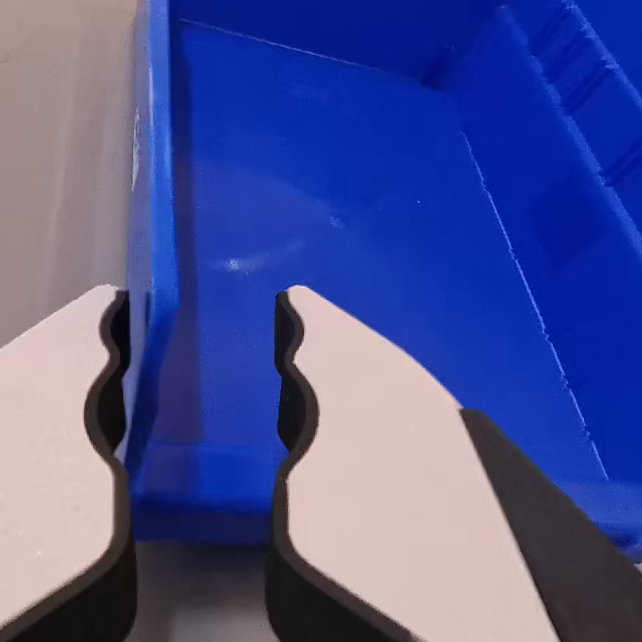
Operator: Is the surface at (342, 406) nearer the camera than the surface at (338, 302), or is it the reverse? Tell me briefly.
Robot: The surface at (342, 406) is closer.
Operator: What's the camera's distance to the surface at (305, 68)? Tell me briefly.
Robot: The depth is 35.1 cm.
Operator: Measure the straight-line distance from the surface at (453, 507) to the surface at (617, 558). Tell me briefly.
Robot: I'd say 1.8 cm.
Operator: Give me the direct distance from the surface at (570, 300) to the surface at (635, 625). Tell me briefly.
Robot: About 23.7 cm.
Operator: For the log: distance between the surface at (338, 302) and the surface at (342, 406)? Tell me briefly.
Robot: Looks like 16.7 cm.
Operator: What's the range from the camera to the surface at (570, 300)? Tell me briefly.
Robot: It's about 29.6 cm away.
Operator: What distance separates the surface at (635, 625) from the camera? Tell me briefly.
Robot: Roughly 7.2 cm.
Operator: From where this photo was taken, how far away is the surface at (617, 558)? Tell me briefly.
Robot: About 7.9 cm.
